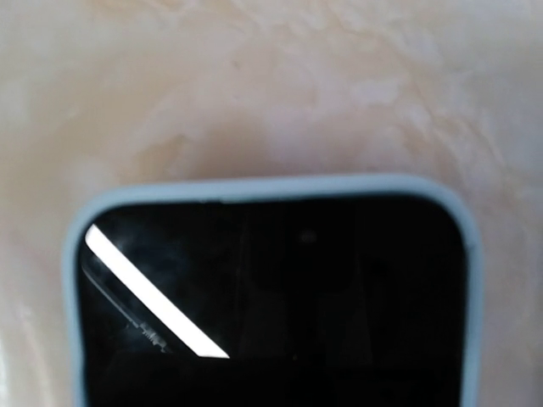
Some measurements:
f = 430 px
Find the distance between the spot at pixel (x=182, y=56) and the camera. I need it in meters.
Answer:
The camera is 0.113 meters from the spot at pixel (x=182, y=56).
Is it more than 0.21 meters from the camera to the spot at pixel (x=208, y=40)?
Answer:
No.
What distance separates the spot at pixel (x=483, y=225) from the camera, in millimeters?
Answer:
Roughly 115 millimeters from the viewpoint.
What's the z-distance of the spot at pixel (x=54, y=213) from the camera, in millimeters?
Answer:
The depth is 104 millimeters.
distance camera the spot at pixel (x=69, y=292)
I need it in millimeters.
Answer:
Depth: 101 millimeters.
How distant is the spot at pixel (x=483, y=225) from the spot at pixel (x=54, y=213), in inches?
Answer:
Roughly 4.6 inches.
